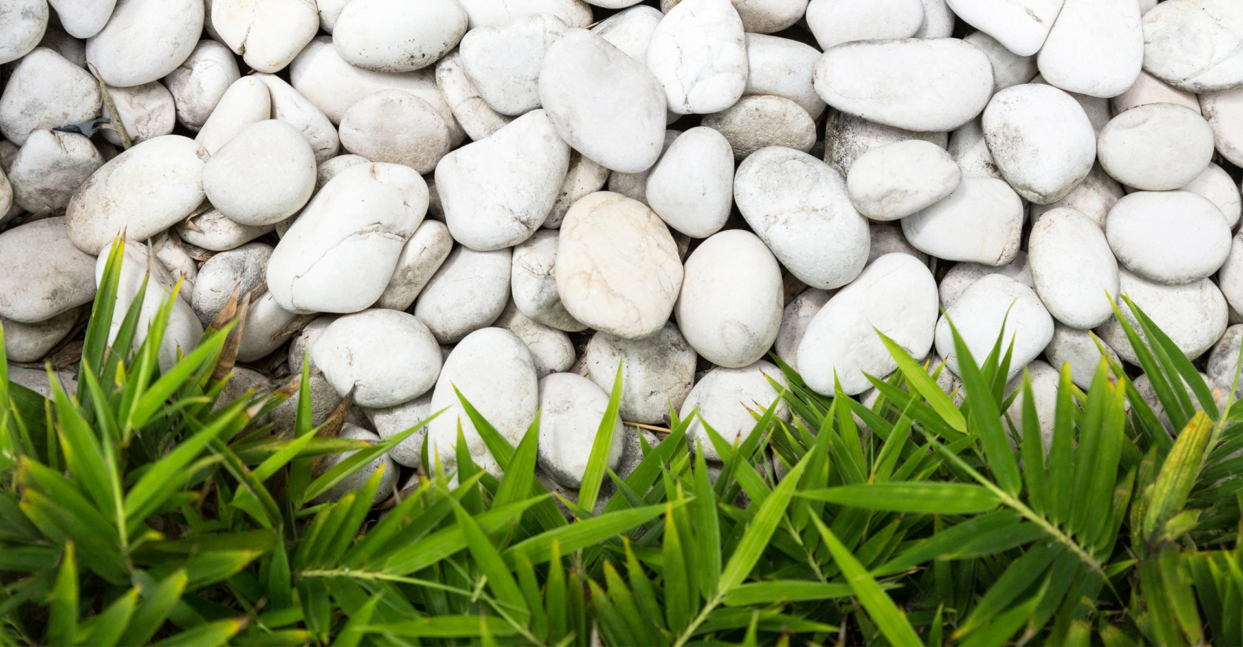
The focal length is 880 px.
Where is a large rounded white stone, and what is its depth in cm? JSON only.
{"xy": [907, 82], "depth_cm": 41.1}
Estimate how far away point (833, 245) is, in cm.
40.7
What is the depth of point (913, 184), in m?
0.395
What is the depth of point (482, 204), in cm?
41.7
